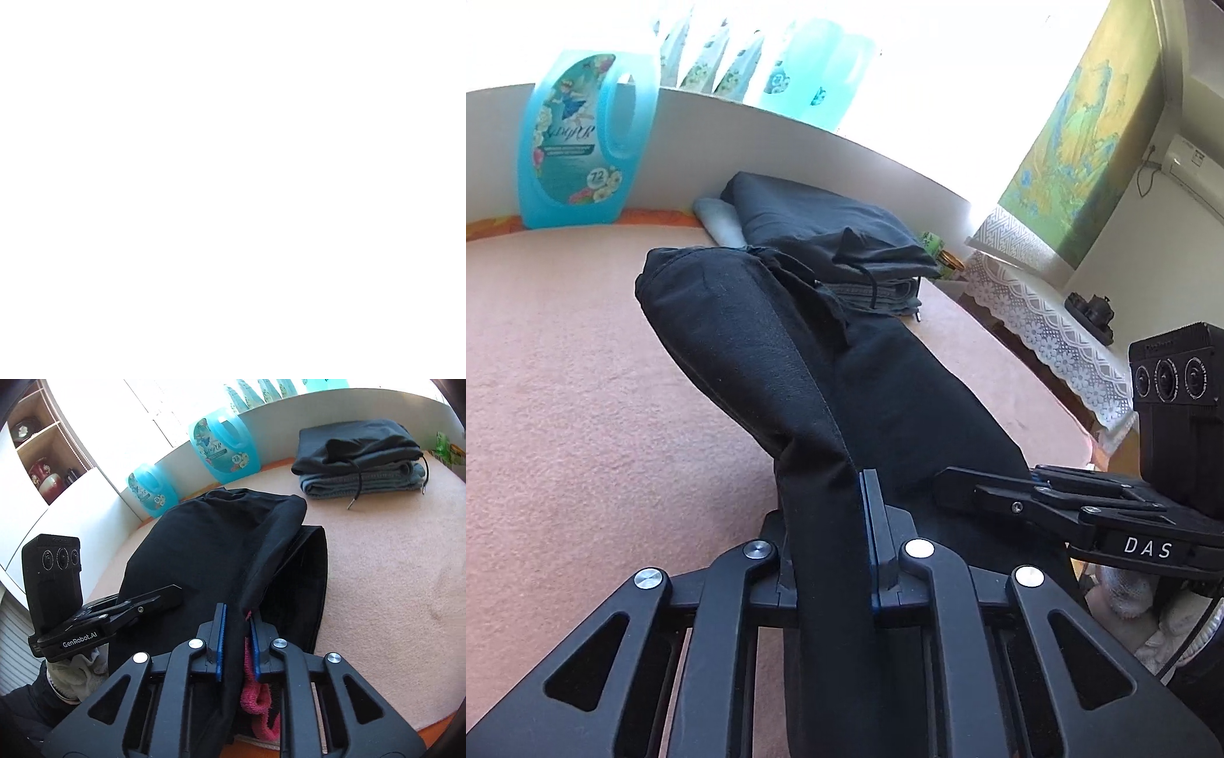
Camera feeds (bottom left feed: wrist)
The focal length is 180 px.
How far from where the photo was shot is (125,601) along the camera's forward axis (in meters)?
0.132

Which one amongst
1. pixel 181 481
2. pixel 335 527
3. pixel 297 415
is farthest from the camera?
pixel 181 481

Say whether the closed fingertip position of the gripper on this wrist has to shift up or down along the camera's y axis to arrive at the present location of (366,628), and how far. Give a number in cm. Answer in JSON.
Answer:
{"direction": "down", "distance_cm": 2.1}

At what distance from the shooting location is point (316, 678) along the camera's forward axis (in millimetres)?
60

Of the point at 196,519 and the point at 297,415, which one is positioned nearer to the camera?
the point at 196,519

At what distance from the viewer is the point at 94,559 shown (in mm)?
595

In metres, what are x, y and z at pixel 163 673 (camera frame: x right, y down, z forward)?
(-0.030, 0.047, 0.062)

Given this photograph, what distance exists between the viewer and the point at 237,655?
0.085 m

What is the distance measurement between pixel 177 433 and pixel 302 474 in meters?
1.367

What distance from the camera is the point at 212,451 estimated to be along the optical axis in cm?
44.0

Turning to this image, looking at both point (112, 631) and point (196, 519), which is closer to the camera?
point (112, 631)

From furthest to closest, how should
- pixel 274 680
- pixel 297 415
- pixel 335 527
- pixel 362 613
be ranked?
pixel 297 415
pixel 335 527
pixel 362 613
pixel 274 680

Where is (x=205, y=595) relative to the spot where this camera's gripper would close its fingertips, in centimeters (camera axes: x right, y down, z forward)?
(-2.3, -1.1, 1.3)

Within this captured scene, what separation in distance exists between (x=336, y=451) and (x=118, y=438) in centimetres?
107.6

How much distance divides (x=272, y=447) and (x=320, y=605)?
0.501m

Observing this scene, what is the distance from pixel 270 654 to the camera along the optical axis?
0.239 ft

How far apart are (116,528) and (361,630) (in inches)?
36.01

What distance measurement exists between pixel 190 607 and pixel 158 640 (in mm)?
44

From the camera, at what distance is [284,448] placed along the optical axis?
1.481ft

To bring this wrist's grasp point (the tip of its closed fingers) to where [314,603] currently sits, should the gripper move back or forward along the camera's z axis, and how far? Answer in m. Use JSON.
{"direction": "forward", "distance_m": 0.021}

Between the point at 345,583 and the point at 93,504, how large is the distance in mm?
908

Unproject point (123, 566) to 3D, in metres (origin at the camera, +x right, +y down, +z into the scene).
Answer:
(-0.366, 0.011, 0.514)

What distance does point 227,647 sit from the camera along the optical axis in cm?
8.9

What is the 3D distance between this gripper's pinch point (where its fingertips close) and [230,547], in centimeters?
5.7

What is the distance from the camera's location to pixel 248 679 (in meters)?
0.079

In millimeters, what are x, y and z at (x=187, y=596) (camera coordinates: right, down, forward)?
(-39, 28, 146)
